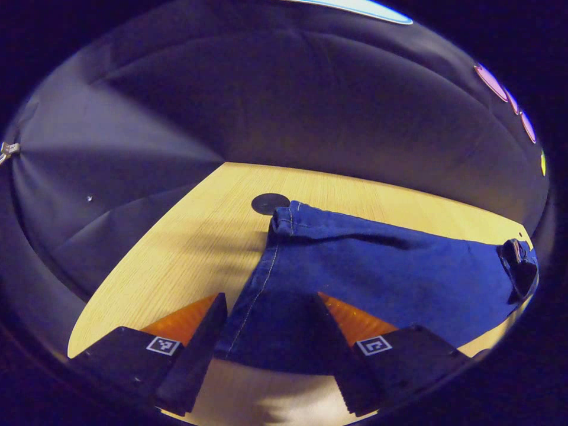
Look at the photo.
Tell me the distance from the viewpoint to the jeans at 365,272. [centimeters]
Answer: 17.0 cm.
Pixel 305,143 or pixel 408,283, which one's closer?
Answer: Pixel 408,283.
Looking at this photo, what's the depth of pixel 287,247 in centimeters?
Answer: 19.6 cm.
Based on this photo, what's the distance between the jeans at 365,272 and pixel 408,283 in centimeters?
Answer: 5.5 cm.
